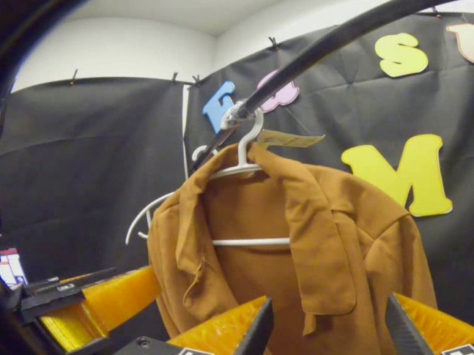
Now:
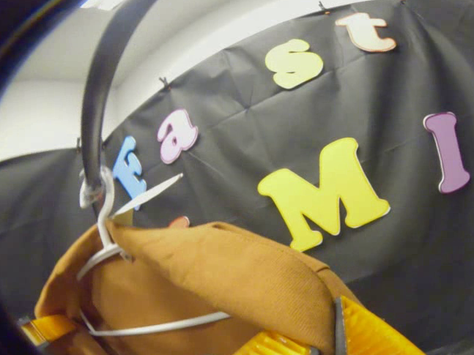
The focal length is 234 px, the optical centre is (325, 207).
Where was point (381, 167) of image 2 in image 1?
[456, 170]
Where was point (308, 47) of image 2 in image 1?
[416, 44]
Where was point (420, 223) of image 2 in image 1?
[472, 231]
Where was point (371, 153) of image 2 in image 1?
[451, 154]
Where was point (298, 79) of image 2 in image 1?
[402, 70]
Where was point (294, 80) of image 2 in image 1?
[399, 71]
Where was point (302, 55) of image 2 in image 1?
[410, 49]
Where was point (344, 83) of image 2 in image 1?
[443, 85]
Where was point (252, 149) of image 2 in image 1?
[345, 121]
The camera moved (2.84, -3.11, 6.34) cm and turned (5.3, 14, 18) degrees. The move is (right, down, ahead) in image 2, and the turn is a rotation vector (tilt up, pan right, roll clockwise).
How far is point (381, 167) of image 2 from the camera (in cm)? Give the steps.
In image 1: (456, 170)
Lens distortion: too large to triangulate
Depth ≈ 70.1 cm
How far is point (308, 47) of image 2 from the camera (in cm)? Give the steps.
In image 1: (416, 44)
Lens distortion: too large to triangulate
Depth ≈ 70.9 cm
